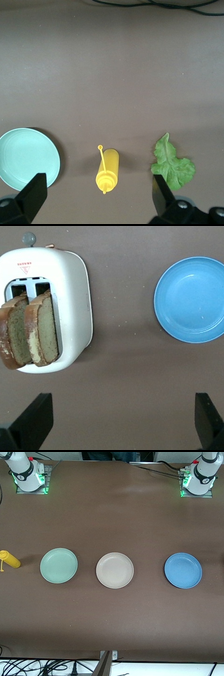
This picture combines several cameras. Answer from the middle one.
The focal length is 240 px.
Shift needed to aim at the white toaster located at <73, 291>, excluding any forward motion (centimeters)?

10.9 cm left; 6.5 cm up

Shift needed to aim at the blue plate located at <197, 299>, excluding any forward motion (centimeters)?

14.4 cm right; 4.4 cm up

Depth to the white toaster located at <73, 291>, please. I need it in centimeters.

43.3 cm

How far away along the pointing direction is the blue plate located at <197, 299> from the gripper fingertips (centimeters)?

40.6 cm

